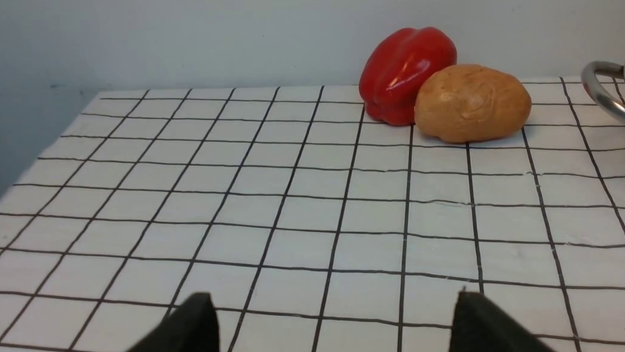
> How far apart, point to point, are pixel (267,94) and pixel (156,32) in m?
0.130
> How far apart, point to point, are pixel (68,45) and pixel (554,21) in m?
0.490
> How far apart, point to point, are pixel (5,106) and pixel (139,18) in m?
0.219
